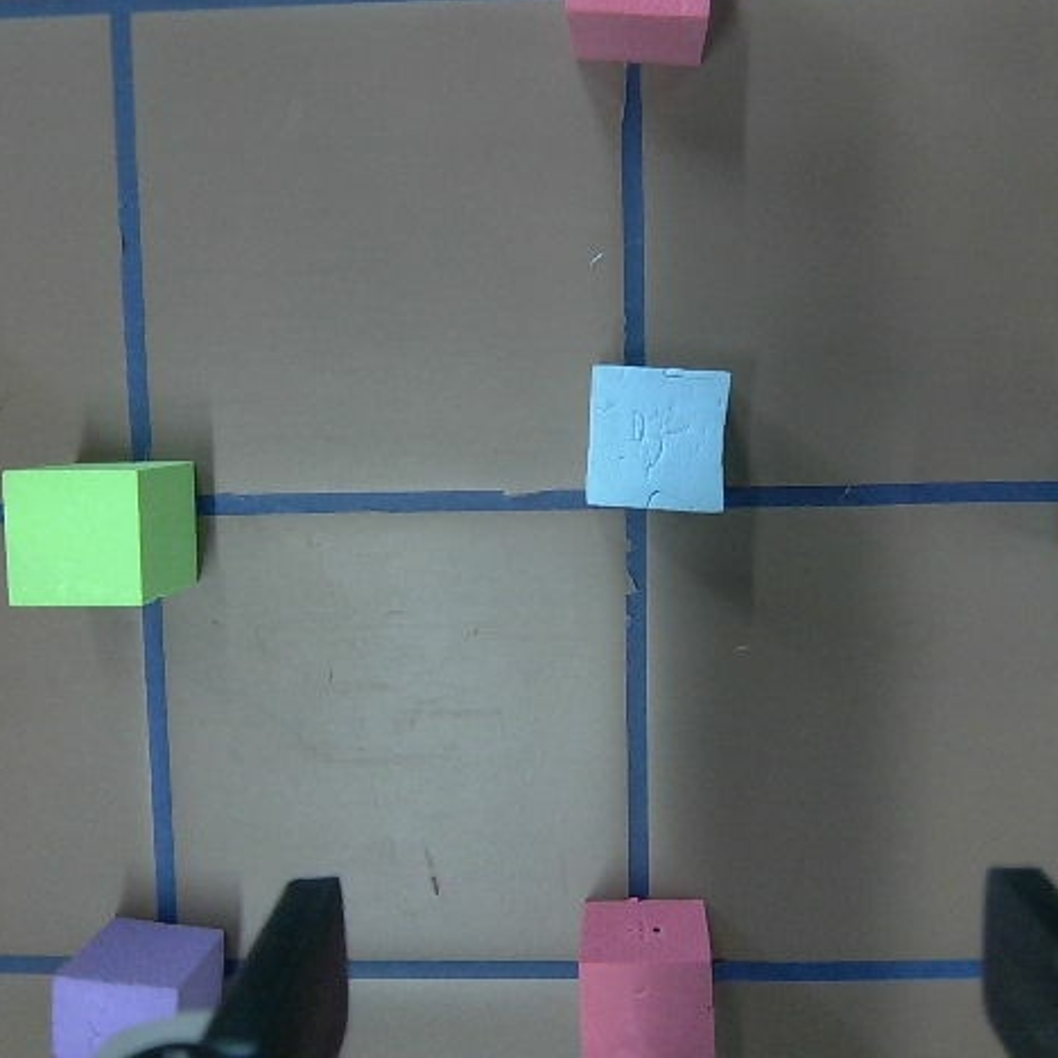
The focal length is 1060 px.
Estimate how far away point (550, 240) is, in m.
0.492
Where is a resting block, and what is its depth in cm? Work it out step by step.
Pixel: (100, 532)
Edge pixels: (98, 463), (103, 603)
Span in pixels = sqrt((103 - 98)^2 + (603 - 463)^2) = 140 px
Actual span ≈ 6.0 cm
Depth = focal length * actual span / span in pixels = 1060 * 6.0 / 140 = 45.4 cm
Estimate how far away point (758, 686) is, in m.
0.515
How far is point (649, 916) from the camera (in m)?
0.509
